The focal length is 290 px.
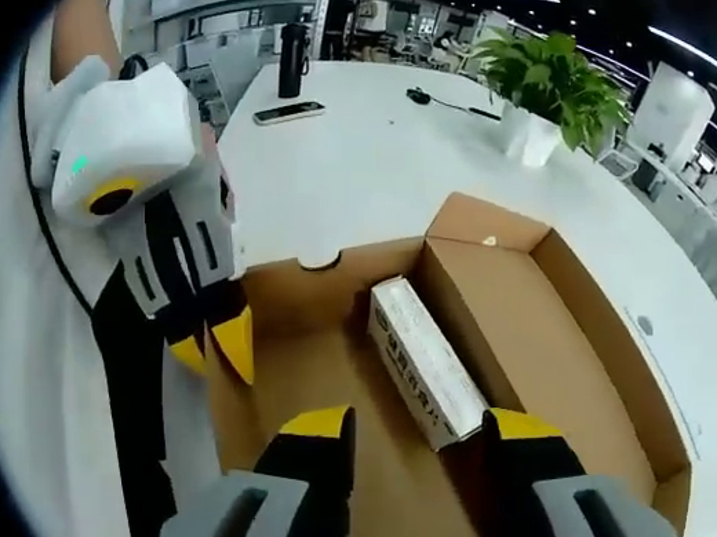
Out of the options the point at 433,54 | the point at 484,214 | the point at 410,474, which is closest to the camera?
the point at 410,474

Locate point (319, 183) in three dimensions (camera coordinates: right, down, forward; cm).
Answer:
(-5.9, -12.1, 40.4)

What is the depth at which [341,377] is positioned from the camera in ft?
0.72

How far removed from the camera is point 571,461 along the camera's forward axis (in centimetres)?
5.2

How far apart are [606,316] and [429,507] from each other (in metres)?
0.23

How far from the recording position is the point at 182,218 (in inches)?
5.38

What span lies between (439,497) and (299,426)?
154mm

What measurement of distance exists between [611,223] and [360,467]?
66.2cm

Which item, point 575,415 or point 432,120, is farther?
point 432,120

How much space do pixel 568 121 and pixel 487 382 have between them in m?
0.54

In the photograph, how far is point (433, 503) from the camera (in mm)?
154

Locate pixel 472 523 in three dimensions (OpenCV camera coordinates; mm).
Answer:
(73, 188, 139)

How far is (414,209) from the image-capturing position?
38.0 centimetres

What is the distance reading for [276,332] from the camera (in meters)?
0.23

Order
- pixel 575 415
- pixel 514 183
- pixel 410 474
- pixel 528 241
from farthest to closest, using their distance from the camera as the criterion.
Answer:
pixel 514 183, pixel 528 241, pixel 410 474, pixel 575 415

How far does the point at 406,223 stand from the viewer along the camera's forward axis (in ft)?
1.18

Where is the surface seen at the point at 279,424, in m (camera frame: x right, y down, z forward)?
(-0.064, 0.115, 0.191)

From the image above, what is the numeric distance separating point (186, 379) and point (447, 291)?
0.23 meters

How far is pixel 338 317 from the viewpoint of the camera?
0.24m

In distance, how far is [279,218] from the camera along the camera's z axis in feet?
1.14

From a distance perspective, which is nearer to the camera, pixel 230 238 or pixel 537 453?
pixel 537 453

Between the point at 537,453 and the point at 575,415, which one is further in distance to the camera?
the point at 575,415

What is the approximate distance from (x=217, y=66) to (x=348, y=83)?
558 mm
